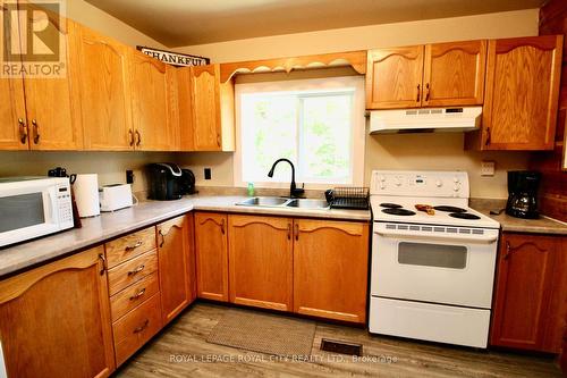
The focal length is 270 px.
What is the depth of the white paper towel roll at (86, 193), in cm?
170.8
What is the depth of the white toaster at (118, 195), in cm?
193.0
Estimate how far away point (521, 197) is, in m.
1.79
